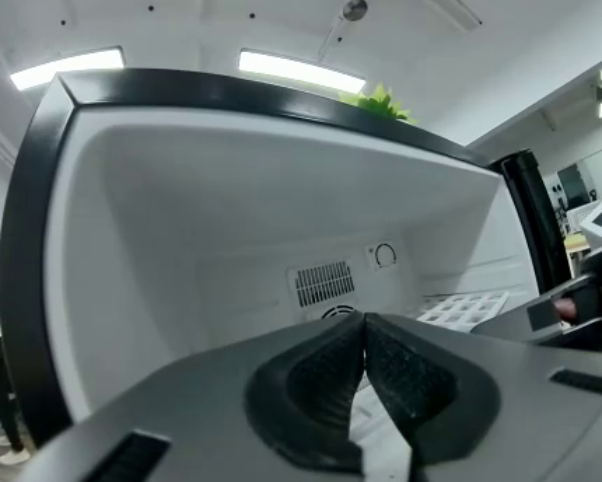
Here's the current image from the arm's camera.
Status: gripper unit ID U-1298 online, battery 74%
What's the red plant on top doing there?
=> The plant on top is green, not red, and it seems to be just decoration.
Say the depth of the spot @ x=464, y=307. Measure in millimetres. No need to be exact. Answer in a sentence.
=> Relative to the camera, the spot @ x=464, y=307 sits at a depth of 216 mm.
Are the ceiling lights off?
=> No, they're on.
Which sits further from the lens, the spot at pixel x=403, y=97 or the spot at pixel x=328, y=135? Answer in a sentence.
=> Of the spot at pixel x=328, y=135 and the spot at pixel x=403, y=97, the one farther from the camera is the spot at pixel x=403, y=97.
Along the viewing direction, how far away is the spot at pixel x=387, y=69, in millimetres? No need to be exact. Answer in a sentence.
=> Measured from the camera, the spot at pixel x=387, y=69 is 2201 mm away.
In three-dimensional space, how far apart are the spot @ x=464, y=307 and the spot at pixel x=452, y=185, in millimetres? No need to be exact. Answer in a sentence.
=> The distance from the spot @ x=464, y=307 to the spot at pixel x=452, y=185 is 164 mm.
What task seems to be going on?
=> Using a gripper inside an open fridge or freezer
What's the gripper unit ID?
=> The gripper unit ID is U-1298.
